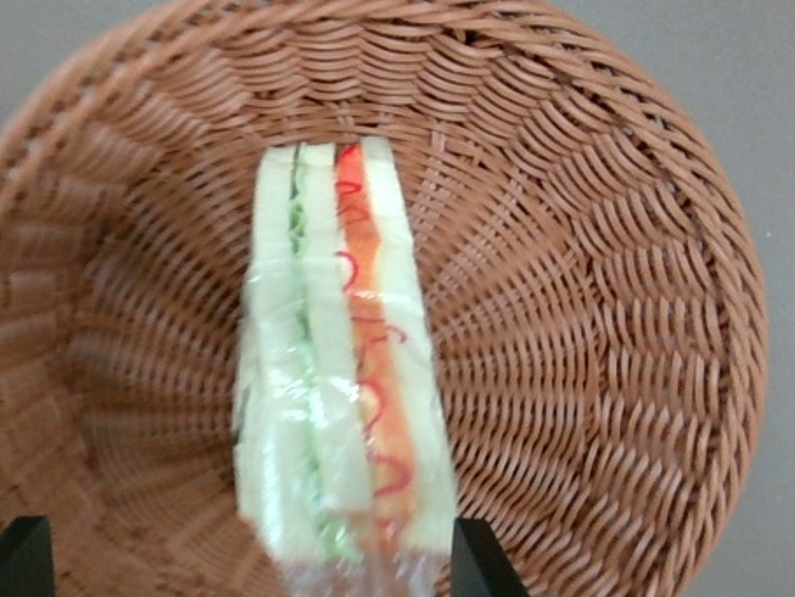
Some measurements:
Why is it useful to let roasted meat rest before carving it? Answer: Resting helps the meat hold on to its juices when it is cut.
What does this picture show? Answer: It shows a plastic-wrapped sandwich with green and orange fillings inside a brown wicker basket, seen from above.
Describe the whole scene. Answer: A sandwich in clear plastic wrapping lies in a round, brown woven basket on a plain grey surface. The sandwich has white bread with green and orange layers, and there are red markings along it. Two dark gripper fingers show at the bottom edge of the photo.
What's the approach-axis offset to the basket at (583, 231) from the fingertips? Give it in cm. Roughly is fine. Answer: The basket at (583, 231) is 11 cm ahead.
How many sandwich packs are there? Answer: There is one sandwich pack.
